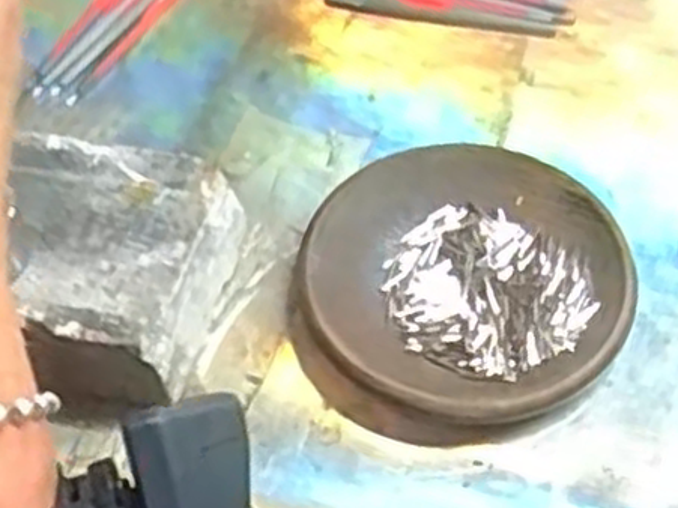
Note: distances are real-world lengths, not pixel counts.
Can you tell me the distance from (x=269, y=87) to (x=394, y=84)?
0.052 meters

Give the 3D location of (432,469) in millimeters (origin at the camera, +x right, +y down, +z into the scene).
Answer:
(30, 69, 331)

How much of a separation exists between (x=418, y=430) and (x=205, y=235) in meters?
0.095

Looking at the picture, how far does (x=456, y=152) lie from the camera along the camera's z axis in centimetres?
39.8

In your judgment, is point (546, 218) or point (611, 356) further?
point (546, 218)

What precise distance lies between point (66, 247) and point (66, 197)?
0.024 metres

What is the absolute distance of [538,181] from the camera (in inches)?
15.17

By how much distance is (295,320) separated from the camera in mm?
369

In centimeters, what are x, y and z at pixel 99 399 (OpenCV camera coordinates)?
(-7.8, 4.8, 35.5)

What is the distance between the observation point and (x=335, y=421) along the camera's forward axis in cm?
34.5

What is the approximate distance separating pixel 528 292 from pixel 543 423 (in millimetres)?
51

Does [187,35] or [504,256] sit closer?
[504,256]

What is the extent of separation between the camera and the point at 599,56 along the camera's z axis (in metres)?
0.447

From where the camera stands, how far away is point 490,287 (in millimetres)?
365

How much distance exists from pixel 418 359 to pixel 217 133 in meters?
0.141

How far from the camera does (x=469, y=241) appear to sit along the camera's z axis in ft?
1.244

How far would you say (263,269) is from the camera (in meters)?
0.386

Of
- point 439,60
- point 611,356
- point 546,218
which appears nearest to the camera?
point 611,356

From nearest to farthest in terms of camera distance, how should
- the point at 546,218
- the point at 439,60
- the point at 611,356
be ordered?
the point at 611,356
the point at 546,218
the point at 439,60

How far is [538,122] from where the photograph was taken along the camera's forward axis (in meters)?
0.425

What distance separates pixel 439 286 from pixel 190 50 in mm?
172

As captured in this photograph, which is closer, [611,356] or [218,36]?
[611,356]

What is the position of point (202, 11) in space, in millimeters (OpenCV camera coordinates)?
(-60, -109, 483)
